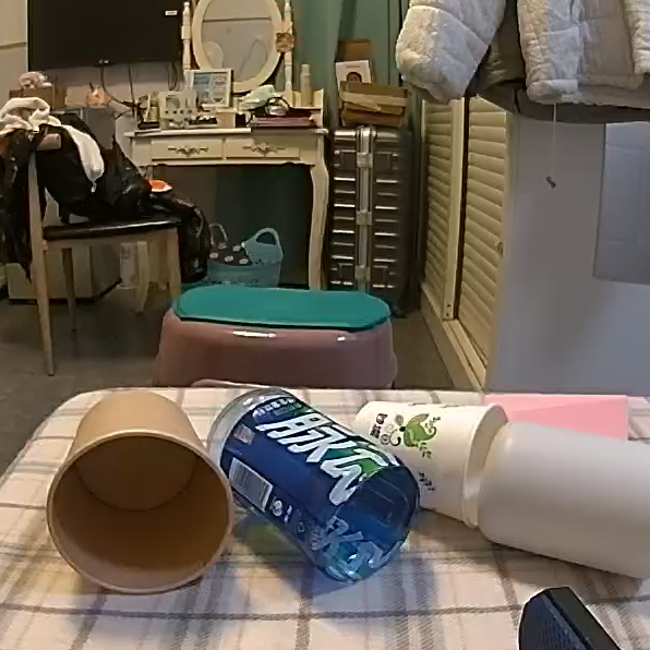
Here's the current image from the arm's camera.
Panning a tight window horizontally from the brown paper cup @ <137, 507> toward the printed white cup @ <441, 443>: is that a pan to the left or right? right
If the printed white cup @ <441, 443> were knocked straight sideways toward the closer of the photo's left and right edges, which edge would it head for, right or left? right
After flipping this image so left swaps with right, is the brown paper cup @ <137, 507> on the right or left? right
